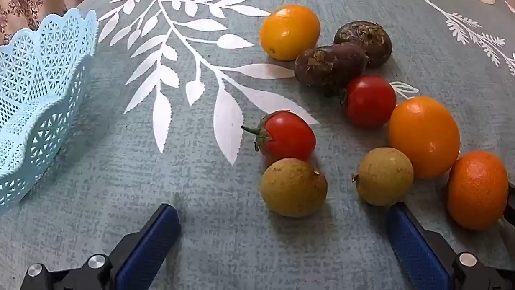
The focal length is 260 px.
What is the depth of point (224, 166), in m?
0.128
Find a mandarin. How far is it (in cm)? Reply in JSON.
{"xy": [421, 127], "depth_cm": 10.7}
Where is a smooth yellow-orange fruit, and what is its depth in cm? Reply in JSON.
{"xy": [291, 29], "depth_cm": 15.5}
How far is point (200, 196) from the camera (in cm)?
11.7
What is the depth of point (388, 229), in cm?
10.4
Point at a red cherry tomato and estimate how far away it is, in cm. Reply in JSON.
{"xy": [370, 101], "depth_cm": 12.7}
